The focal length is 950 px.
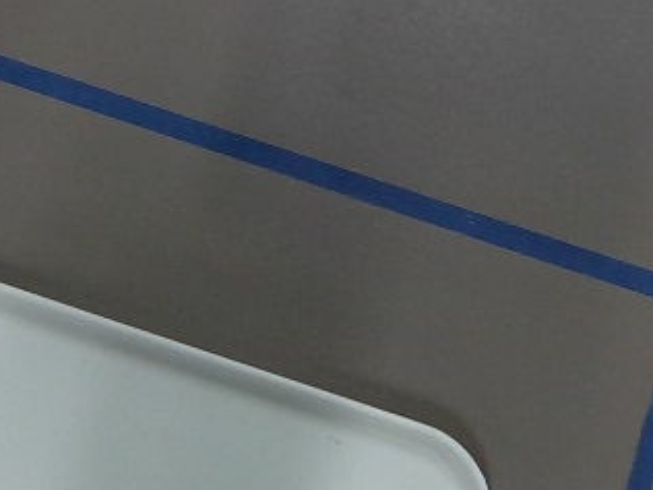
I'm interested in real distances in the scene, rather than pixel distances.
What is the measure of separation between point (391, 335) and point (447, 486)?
0.201 feet

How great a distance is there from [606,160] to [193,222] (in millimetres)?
169

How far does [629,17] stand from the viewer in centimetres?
38.9

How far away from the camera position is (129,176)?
385 millimetres

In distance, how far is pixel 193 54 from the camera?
1.273ft

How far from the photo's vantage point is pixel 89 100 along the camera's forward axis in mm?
387

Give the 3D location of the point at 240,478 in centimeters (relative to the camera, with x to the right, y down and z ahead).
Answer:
(-3.3, 9.0, 37.4)

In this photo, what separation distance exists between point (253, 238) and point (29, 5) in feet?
0.44

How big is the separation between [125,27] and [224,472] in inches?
7.19

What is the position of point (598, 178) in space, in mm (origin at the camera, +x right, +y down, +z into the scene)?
(110, -27, 385)

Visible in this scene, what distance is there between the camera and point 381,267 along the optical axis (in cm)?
38.3

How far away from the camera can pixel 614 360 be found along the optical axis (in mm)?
380

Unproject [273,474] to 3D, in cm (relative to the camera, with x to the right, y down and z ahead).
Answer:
(-2.0, 8.8, 37.4)

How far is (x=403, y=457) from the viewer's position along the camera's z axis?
0.37 meters

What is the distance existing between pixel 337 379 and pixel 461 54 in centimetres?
14.1

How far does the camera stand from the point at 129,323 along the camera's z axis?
14.97 inches

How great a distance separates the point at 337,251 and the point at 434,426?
7.9 centimetres

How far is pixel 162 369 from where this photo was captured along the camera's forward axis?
1.235 feet
